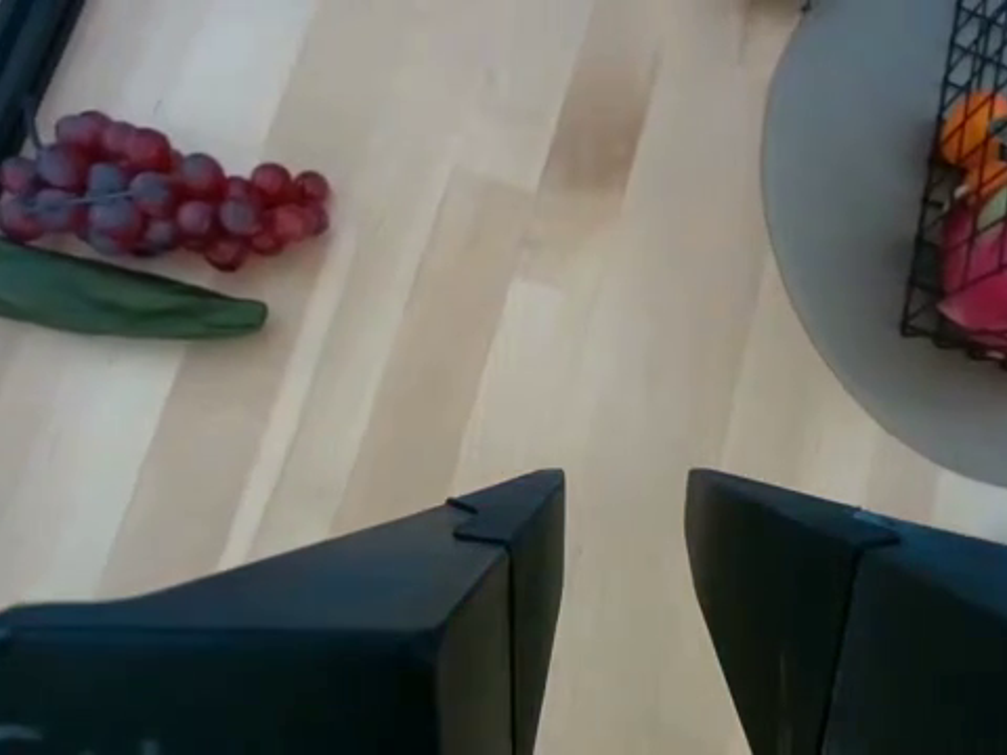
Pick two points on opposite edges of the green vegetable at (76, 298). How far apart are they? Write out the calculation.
True size ≈ 3.2 cm
Endpoints: (69, 329), (86, 260)
Apparent size = √((86 − 69)² + (329 − 260)²) = 71 px
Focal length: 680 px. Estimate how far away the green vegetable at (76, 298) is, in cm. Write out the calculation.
Depth = focal length × true size ÷ apparent size = 680 × 3.2 ÷ 71 = 30.6 cm
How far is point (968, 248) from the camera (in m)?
0.372
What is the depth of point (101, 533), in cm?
30.8
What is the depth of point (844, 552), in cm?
6.4
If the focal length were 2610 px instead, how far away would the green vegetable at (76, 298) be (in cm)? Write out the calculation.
Depth = focal length × true size ÷ apparent size = 2610 × 3.2 ÷ 71 = 117.6 cm
